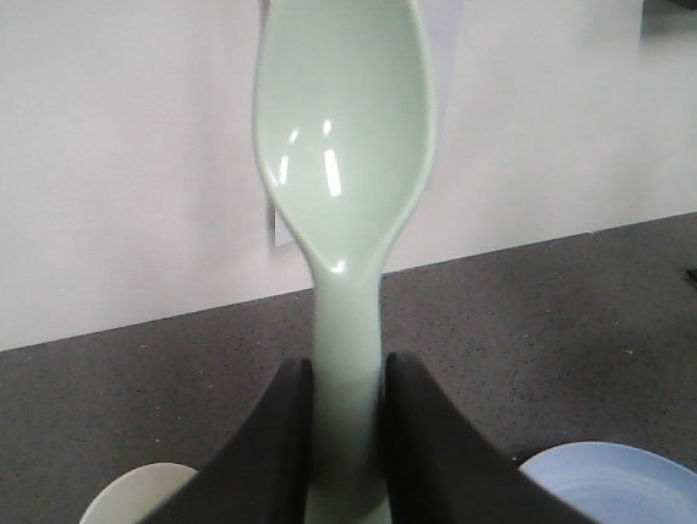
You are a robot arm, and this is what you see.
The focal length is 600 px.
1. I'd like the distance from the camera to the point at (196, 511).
About 6.9 centimetres.
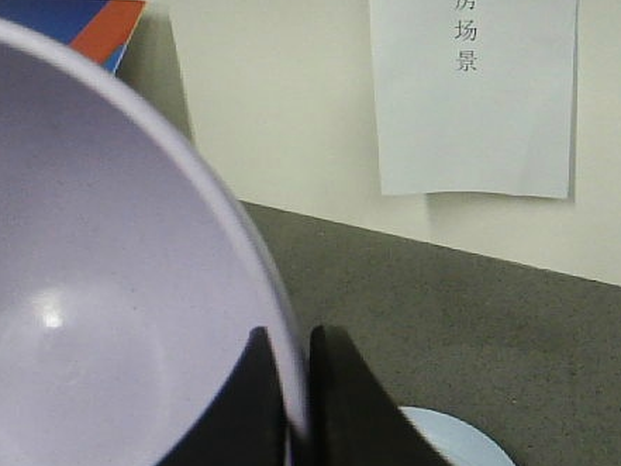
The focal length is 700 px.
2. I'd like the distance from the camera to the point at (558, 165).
About 78.1 centimetres.
